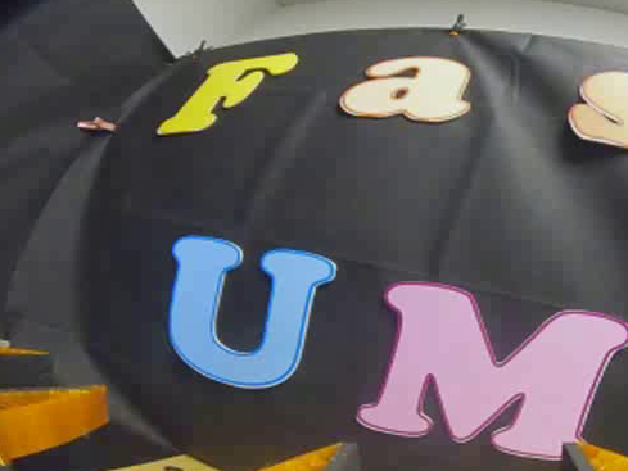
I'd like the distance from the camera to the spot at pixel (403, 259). 72.2 cm
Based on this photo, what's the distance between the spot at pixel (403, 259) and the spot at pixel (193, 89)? 71.0 cm
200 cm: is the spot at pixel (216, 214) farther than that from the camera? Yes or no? no
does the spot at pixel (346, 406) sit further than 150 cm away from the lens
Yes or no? no
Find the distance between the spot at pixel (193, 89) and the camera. 96.9 cm
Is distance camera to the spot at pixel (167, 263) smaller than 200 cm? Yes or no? yes
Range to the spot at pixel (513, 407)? 56.4 cm
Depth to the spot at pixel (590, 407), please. 51.3 cm
